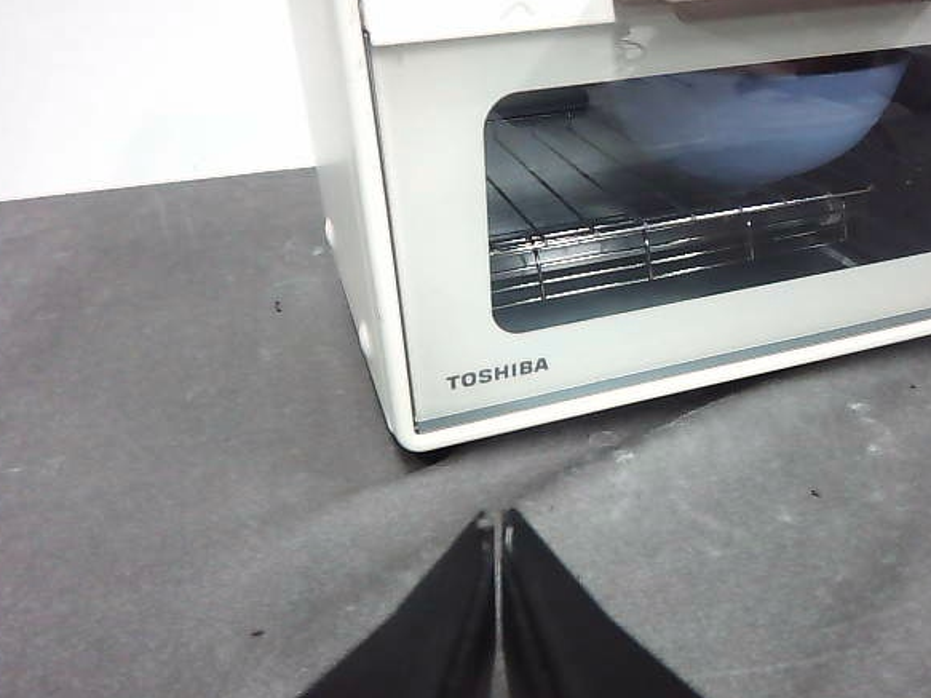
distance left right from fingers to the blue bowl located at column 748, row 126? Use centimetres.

Right 10.3 cm

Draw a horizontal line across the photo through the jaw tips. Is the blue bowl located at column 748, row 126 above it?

Yes

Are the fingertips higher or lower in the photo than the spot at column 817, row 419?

Lower

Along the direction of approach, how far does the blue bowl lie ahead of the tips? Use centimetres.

21.6 cm

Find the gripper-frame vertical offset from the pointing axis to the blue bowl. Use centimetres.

Up 5.5 cm

